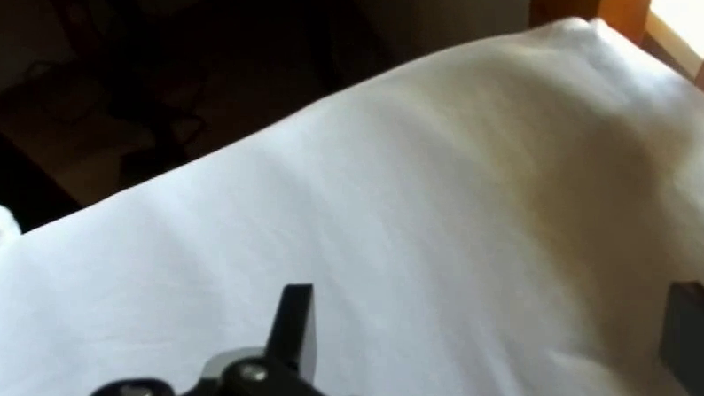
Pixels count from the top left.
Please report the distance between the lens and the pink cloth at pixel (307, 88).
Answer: not in view
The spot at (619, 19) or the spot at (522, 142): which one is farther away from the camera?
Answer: the spot at (619, 19)
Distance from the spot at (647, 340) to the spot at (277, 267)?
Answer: 0.144 m
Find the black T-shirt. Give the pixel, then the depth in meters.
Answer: black T-shirt not visible
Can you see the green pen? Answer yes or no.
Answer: no
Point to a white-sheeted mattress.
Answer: (377, 258)
